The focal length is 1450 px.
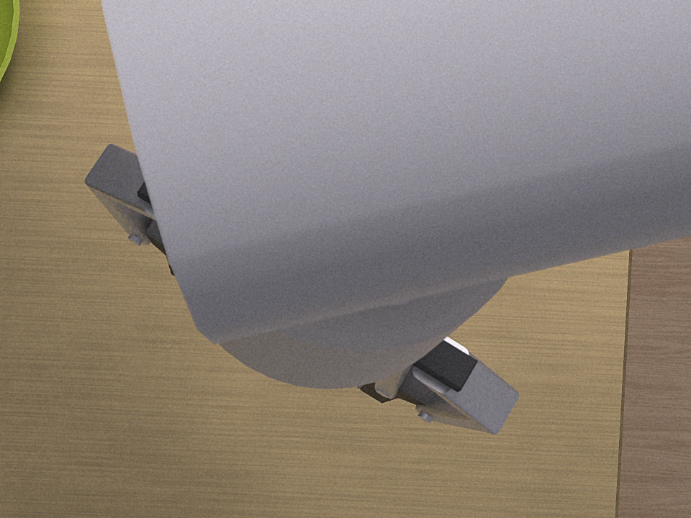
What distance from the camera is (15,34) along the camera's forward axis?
2.289 feet

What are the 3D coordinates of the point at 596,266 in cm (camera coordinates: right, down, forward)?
(12.7, 0.4, 73.6)

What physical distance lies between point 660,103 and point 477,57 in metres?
0.03

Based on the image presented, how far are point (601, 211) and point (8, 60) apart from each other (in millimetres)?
543

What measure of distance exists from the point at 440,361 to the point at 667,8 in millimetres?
224

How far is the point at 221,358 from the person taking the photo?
73.8 cm

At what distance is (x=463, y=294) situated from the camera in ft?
0.94

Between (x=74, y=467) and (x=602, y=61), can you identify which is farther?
(x=74, y=467)

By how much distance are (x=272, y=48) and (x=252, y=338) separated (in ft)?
0.42

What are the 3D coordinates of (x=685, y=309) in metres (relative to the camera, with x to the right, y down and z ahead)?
(0.323, 0.048, 1.379)

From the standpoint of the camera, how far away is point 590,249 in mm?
213

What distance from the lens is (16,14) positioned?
697 mm

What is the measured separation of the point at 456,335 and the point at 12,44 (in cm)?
26.2

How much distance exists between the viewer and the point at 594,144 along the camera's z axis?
0.624 ft

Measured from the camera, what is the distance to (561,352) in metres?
0.74

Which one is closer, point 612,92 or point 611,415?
point 612,92

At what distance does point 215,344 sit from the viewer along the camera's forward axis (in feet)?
2.42

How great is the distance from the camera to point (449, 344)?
40.0cm

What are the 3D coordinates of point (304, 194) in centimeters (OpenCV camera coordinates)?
(-0.5, -0.8, 18.9)

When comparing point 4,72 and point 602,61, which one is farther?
point 4,72
